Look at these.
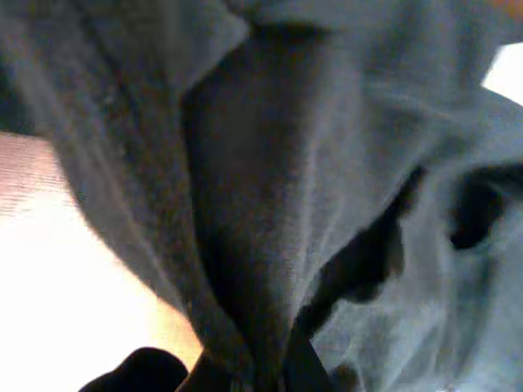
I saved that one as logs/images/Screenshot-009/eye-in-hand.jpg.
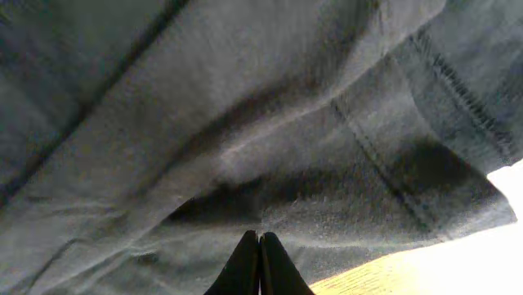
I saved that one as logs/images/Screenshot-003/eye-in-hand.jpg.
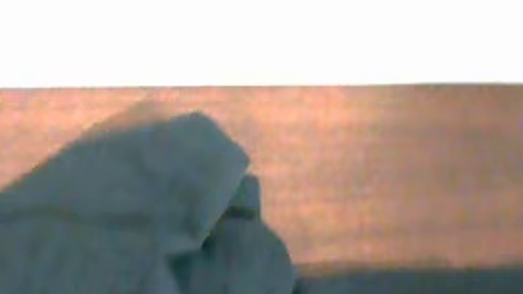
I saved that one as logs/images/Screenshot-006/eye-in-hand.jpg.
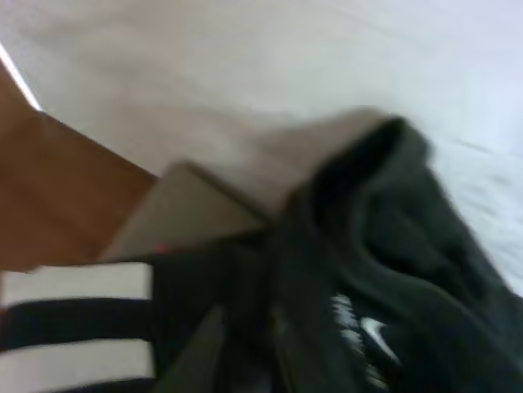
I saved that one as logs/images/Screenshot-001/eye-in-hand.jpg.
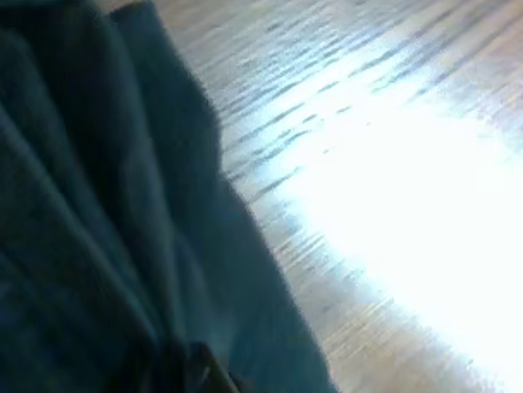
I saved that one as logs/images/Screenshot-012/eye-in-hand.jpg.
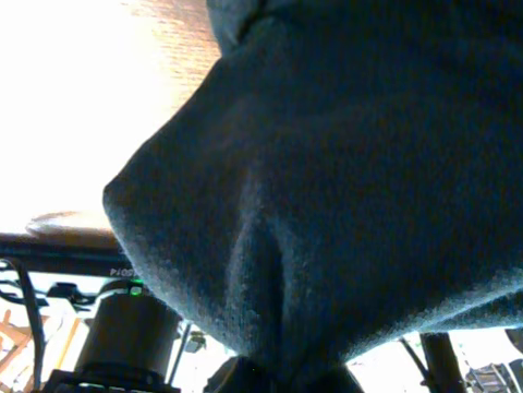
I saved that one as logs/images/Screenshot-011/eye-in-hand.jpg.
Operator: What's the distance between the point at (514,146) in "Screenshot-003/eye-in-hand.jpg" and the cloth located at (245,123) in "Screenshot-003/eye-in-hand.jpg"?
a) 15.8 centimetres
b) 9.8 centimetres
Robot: b) 9.8 centimetres
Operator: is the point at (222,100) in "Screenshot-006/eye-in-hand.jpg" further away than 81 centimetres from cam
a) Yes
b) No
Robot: b) No
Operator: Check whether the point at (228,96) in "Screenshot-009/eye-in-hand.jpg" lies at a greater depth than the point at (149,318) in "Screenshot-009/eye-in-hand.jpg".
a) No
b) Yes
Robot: a) No
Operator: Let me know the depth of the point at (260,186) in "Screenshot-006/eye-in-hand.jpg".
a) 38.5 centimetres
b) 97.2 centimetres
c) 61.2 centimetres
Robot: a) 38.5 centimetres
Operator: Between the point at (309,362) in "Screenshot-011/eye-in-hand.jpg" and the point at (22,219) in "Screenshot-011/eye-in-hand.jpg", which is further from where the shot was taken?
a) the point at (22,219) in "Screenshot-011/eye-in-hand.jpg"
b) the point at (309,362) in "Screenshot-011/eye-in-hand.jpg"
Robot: a) the point at (22,219) in "Screenshot-011/eye-in-hand.jpg"
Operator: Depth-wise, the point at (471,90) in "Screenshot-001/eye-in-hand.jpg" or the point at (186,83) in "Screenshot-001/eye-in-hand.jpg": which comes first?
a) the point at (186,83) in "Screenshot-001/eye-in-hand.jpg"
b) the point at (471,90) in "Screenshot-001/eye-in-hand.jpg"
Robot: b) the point at (471,90) in "Screenshot-001/eye-in-hand.jpg"
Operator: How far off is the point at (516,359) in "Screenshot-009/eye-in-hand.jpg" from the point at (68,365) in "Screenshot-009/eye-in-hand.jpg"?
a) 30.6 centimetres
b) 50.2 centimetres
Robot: a) 30.6 centimetres
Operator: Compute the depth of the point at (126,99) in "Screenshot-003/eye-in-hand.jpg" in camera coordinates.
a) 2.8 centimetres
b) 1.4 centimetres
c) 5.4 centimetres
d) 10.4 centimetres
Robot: d) 10.4 centimetres
